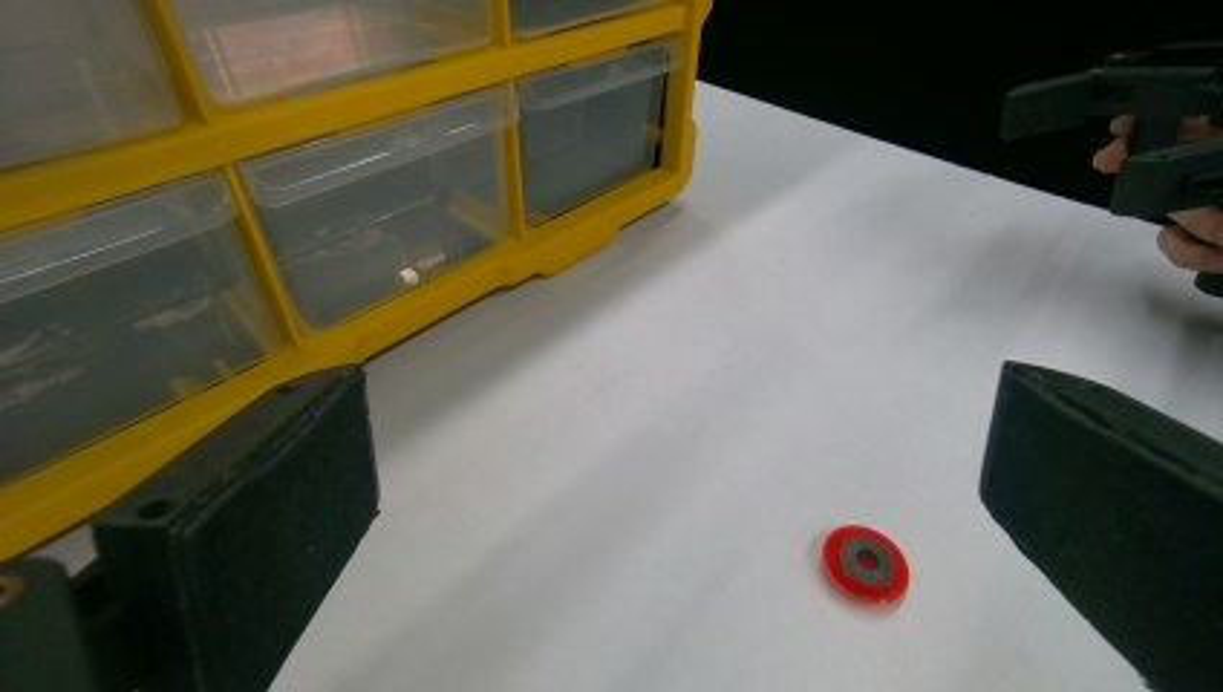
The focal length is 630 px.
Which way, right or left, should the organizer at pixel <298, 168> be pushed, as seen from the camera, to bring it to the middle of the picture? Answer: Right
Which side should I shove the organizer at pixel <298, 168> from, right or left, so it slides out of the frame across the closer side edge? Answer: Right
